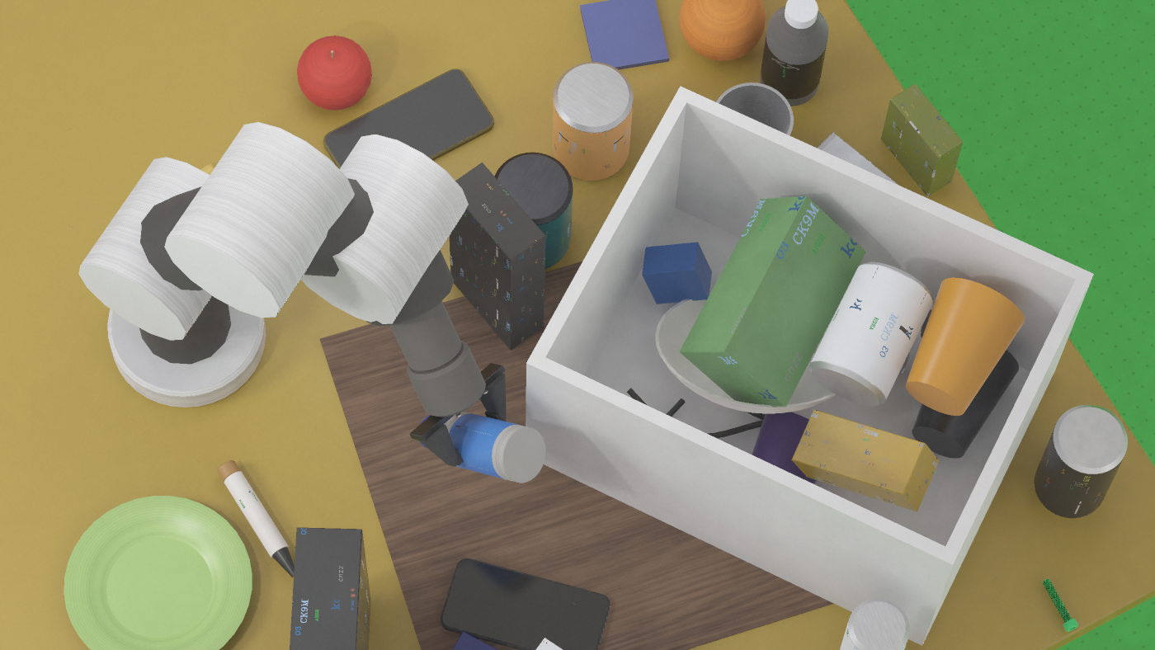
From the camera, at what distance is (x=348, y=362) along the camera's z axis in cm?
301.1

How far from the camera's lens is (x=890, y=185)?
2.849 meters

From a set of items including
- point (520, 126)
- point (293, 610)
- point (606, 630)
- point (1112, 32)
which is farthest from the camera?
point (1112, 32)

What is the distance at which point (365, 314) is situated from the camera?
274.5 cm

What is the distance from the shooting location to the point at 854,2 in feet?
13.629

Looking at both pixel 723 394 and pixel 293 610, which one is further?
pixel 723 394

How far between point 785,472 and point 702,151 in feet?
1.164

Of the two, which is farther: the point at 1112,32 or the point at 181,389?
the point at 1112,32

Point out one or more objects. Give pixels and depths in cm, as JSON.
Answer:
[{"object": "marker", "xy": [256, 515], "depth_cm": 293.2}, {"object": "bottle", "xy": [794, 50], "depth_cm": 303.2}]

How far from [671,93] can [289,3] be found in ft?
1.257

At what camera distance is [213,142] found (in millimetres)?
3101

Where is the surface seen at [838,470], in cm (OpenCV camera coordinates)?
(22.9, 12.8, 285.0)

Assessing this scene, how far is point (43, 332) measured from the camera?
301.9 centimetres

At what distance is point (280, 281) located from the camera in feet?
8.582

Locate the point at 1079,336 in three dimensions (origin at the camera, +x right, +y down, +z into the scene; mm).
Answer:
(615, 15, 3974)

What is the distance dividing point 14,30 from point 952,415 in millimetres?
988

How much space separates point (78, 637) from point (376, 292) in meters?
0.467

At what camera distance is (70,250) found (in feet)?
10.016
